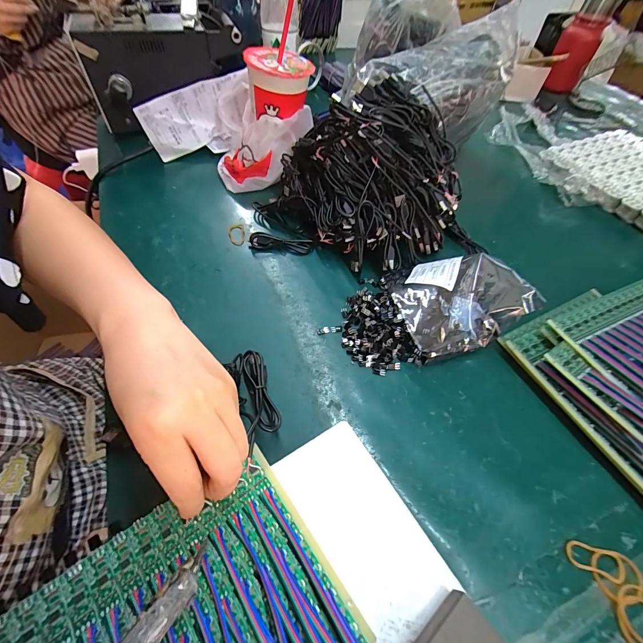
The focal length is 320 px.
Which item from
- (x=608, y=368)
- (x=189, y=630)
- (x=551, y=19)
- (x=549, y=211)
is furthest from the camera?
(x=551, y=19)

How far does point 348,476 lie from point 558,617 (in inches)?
6.36

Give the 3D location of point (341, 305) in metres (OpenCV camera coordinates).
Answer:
(0.023, -0.018, 0.356)

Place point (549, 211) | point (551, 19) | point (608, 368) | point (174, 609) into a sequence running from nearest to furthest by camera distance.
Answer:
point (174, 609)
point (608, 368)
point (549, 211)
point (551, 19)

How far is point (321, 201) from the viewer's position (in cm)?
40.1

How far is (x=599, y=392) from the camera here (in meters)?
0.270

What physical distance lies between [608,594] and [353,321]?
0.275 metres

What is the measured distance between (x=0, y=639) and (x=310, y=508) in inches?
6.66

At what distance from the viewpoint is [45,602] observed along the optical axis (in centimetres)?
17.2

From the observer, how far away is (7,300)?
0.226m

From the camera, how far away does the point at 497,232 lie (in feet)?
1.866

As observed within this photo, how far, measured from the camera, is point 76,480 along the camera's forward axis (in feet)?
0.944

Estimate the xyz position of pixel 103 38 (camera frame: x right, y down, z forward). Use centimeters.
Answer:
(-30.4, -39.5, 44.3)

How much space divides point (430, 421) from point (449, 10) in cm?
56.9

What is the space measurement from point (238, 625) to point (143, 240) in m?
0.396

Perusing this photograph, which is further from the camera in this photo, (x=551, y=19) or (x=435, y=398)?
(x=551, y=19)

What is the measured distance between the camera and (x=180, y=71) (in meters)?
0.482

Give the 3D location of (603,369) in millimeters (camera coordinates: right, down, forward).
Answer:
(249, 43, 281)

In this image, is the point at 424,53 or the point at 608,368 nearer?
the point at 608,368

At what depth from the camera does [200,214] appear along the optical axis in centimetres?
43.9

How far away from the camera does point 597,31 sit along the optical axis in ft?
2.329

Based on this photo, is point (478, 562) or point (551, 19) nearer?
point (478, 562)

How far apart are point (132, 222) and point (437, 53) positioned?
1.620 feet
